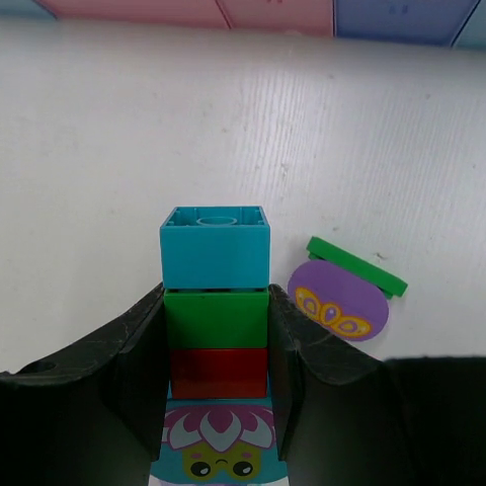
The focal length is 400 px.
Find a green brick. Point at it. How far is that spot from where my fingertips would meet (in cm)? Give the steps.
Where the fingertips would meet: at (218, 291), depth ≈ 14.9 cm
Green brick: at (205, 319), depth ≈ 12.5 cm
Ahead = object depth − fingertip depth = 12.5 − 14.9 = -2.4 cm
Right of the fingertips ≈ -0.3 cm
Down from the fingertips ≈ 0.6 cm
Distance = √(ahead² + right² + down²) = √((-2.4)² + (-0.3)² + 0.6²) = 2.5 cm
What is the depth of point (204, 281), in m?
0.124
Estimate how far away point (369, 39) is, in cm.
26.4
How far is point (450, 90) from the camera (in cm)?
25.3
